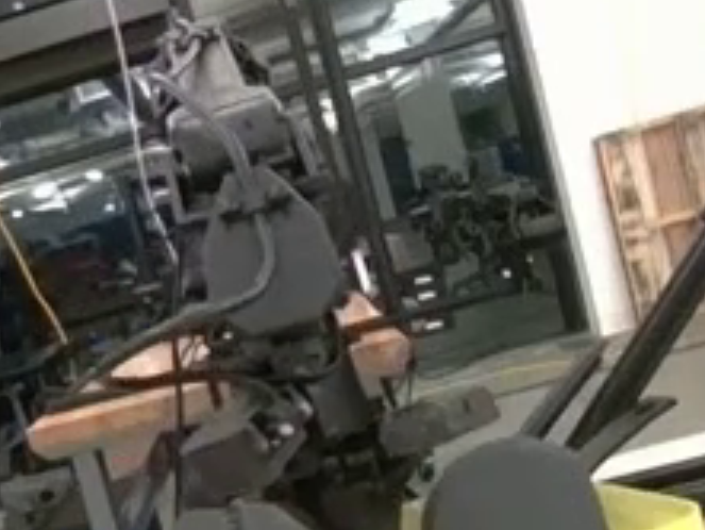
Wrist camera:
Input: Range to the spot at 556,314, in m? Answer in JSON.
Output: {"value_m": 4.868}
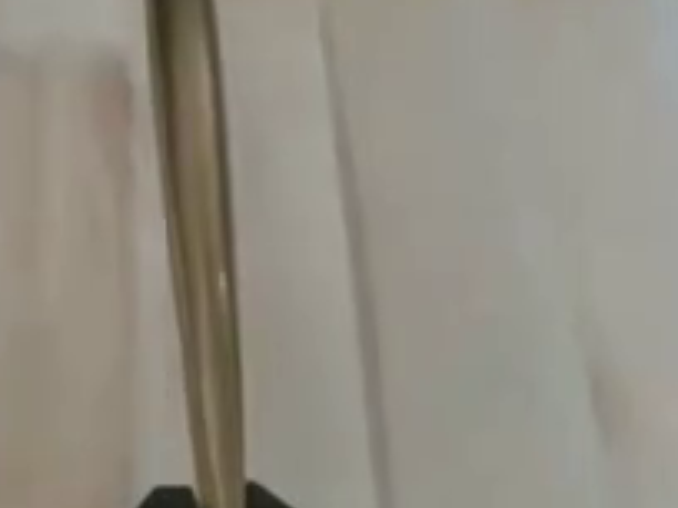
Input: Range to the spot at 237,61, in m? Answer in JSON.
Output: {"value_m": 0.256}
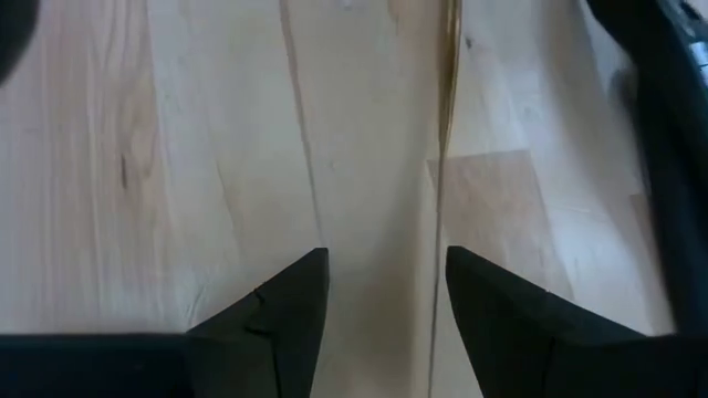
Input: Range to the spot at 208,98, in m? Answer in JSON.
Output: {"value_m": 0.124}
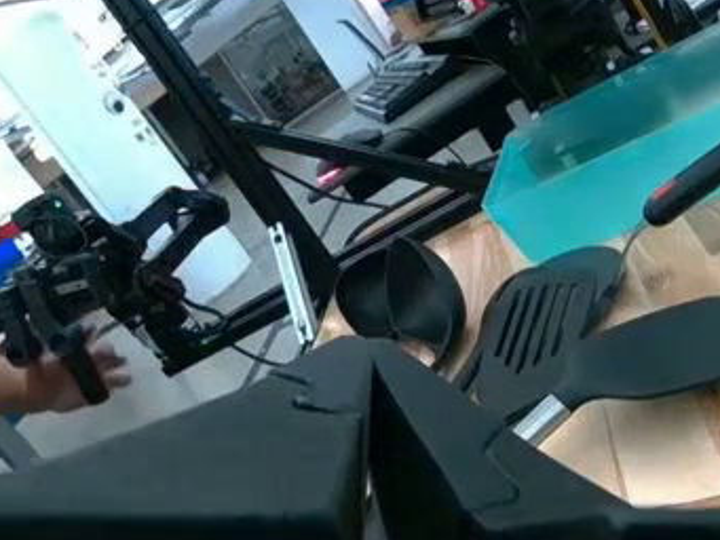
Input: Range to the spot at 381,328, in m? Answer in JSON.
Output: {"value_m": 0.626}
